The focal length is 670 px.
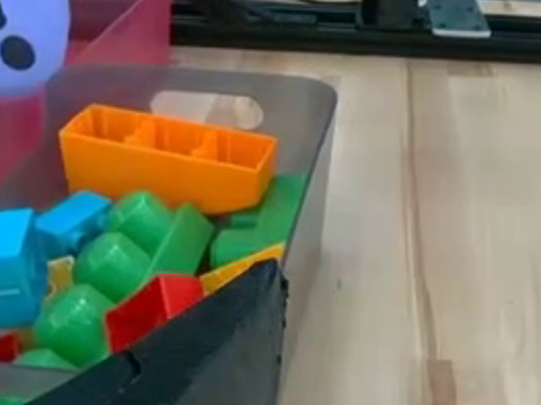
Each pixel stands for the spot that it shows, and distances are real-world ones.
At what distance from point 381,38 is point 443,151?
0.557ft

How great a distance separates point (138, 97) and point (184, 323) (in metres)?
0.283

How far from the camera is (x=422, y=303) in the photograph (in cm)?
31.5

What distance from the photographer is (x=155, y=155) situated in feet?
1.043

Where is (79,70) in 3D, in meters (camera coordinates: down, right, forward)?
(-0.065, -0.092, 0.352)

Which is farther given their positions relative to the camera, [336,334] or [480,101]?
[480,101]

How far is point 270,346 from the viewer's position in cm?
9.6

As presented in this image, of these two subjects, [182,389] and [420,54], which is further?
[420,54]

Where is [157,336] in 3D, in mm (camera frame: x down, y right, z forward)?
(16, -13, 83)

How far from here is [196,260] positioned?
302mm

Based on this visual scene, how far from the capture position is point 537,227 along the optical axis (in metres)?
0.357

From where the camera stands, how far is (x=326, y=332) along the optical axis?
30.4 centimetres

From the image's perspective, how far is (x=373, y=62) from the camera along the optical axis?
22.00 inches

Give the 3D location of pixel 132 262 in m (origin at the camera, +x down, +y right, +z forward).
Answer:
(0.023, -0.053, 0.282)

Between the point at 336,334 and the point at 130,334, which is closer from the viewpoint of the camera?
the point at 130,334

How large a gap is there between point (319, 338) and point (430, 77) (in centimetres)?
30.2

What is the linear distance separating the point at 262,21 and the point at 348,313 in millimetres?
344

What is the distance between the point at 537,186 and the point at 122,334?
26.5 centimetres

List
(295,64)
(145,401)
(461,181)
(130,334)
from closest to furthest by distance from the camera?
(145,401) → (130,334) → (461,181) → (295,64)

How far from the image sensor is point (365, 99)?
19.57 inches

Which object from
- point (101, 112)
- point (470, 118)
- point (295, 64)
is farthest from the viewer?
point (295, 64)

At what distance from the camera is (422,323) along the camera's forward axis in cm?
30.3

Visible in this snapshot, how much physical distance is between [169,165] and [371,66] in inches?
11.10
